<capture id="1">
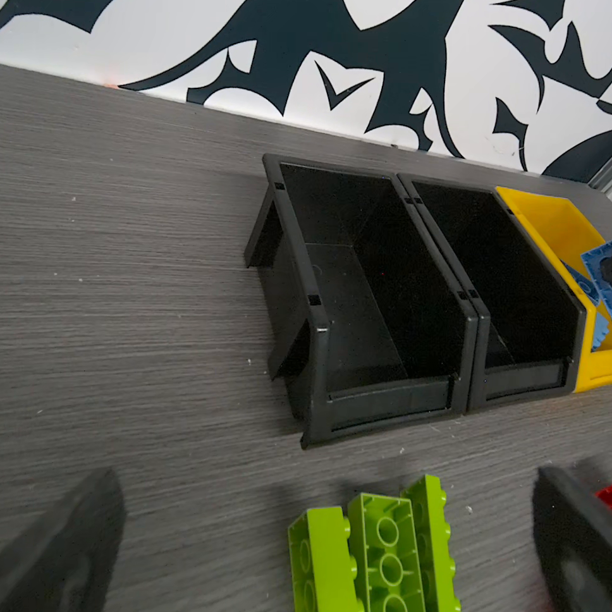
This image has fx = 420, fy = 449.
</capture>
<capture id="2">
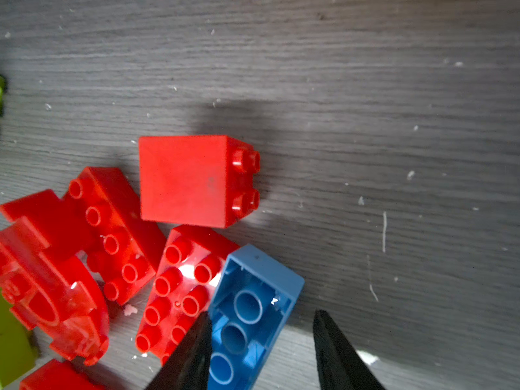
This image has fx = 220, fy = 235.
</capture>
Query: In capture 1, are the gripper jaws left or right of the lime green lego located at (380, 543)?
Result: left
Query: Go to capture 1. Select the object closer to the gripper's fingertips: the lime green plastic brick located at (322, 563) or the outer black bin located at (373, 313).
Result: lime green plastic brick
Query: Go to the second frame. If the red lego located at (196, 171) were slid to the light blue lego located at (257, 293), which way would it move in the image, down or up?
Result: down
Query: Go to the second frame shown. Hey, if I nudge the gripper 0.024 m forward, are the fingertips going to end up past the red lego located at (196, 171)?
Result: yes
